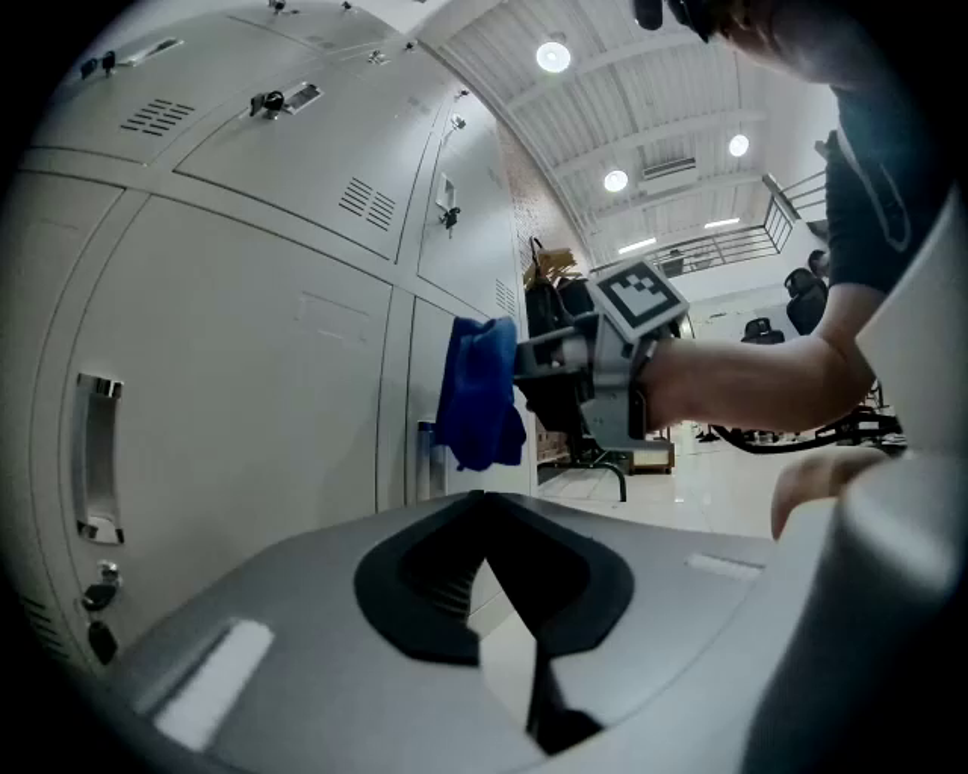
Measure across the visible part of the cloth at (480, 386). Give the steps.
Actual span ≈ 13.9 cm
Edges: (480, 322), (480, 470)
Span in the image = 470 − 322 = 148 px
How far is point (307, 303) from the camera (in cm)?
16.0
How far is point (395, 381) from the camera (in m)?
0.222
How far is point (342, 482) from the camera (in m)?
0.164
